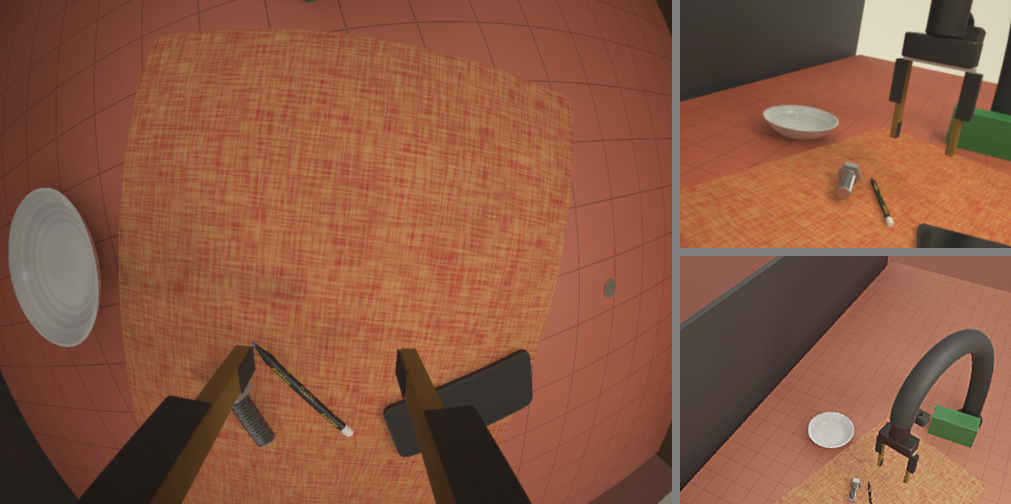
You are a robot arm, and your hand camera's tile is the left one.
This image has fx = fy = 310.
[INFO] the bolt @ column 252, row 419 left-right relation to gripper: Left.
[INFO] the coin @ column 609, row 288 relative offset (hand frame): Right by 286 mm; up by 10 mm; forward by 84 mm.
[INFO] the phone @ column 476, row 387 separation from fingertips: 162 mm.
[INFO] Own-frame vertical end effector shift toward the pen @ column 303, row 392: Down.
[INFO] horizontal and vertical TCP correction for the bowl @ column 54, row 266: Left by 274 mm; up by 34 mm.
